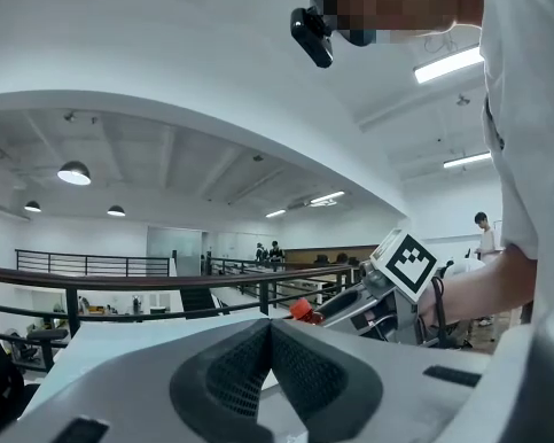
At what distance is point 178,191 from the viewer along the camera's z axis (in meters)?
5.780

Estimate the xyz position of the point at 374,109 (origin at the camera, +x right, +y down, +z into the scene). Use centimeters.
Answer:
(175.2, -203.3, 263.3)

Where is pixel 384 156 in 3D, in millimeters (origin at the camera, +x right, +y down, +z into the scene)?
(2507, -1539, 3599)

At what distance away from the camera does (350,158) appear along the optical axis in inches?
96.94

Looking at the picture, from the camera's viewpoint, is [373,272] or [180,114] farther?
[180,114]

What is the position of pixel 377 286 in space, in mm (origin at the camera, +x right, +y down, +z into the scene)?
(131, 82, 197)

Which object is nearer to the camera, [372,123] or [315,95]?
[315,95]

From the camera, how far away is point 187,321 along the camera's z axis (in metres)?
0.801

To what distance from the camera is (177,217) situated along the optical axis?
5.645 meters

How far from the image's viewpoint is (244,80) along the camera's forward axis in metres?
1.476

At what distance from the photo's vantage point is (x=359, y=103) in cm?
257.9

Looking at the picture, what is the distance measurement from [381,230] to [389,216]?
48.0 centimetres

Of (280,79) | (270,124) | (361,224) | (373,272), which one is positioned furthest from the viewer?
(361,224)

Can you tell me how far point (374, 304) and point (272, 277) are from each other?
3.981 feet

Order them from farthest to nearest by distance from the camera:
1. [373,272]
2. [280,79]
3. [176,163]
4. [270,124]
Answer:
[176,163] > [280,79] > [270,124] > [373,272]

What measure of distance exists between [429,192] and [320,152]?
4.155 meters

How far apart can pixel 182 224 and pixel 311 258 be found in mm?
4681

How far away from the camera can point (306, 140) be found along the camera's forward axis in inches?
72.96

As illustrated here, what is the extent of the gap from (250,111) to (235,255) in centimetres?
498.6

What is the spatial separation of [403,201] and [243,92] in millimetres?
4524

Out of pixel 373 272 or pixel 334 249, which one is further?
pixel 334 249

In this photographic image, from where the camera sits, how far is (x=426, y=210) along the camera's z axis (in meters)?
3.950

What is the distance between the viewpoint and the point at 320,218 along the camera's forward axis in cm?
605.3
